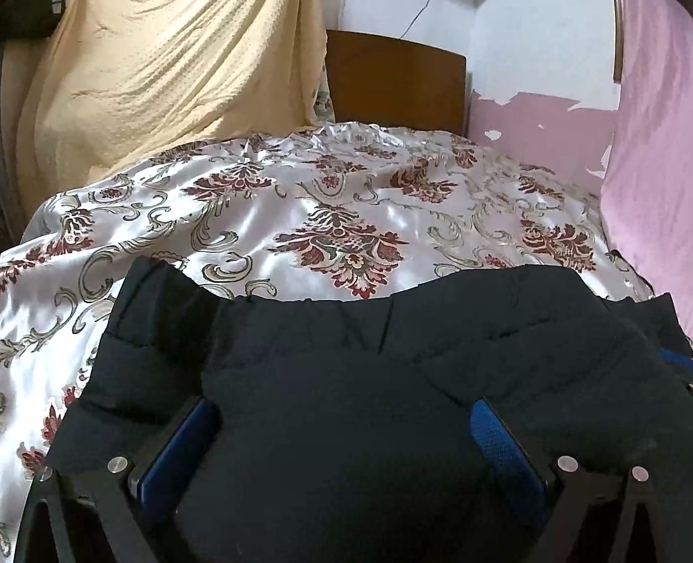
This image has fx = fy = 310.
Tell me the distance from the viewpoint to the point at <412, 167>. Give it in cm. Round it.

The point at <412, 167> sits 59 cm from the camera.

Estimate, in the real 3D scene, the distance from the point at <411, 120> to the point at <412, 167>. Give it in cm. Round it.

The distance of the point at <411, 120> from the point at <412, 167> is about 91 cm.

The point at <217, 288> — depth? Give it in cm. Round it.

The scene depth at the point at <217, 288> is 24 cm.

